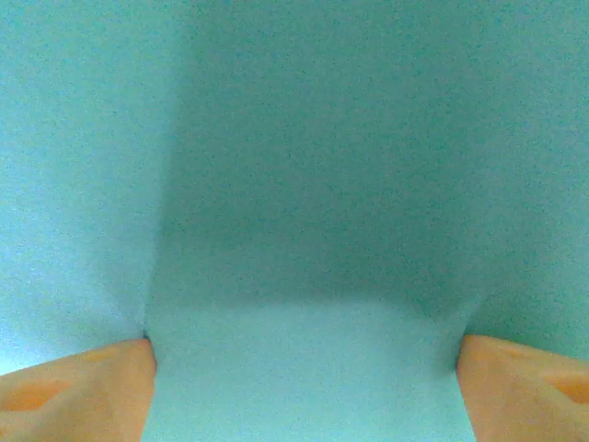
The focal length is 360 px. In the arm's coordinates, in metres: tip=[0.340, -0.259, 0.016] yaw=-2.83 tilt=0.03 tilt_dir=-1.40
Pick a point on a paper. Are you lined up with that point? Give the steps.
Paper: pixel (304, 166)
Where the gripper would land: (304, 357)
Gap right in the image ≈ 0.000 m
Gap up in the image ≈ 0.050 m
Image right, in the arm's axes = (cos(yaw), sin(yaw)) = (cos(-2.83), sin(-2.83)) = (-0.952, -0.307)
Image up, in the arm's axes = (-sin(yaw), cos(yaw)) = (0.307, -0.952)
Move = gap right × image right + gap up × image up = 0.000 × (-0.952, -0.307) + 0.050 × (0.307, -0.952) = (0.015, -0.048) m
Goal = tip + move = (0.340, -0.259) + (0.015, -0.048) = (0.355, -0.307) m
Length of the move = √(0.015² + (-0.048)²) = 0.050 m
Lined up (within 0.02 m)? 0.050 ≥ 0.02, so no
